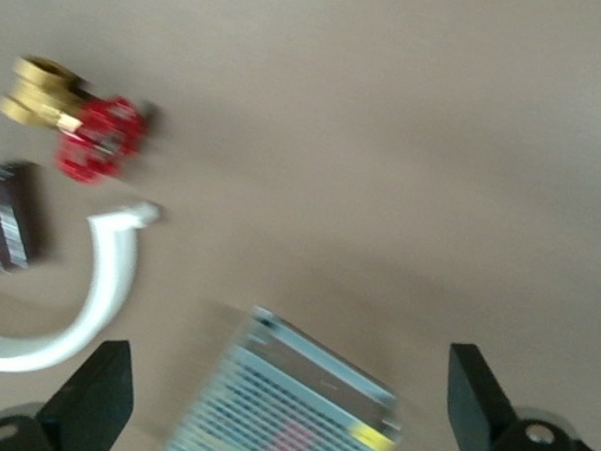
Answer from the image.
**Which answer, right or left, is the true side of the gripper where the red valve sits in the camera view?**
Left.

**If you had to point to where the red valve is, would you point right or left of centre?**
Left.

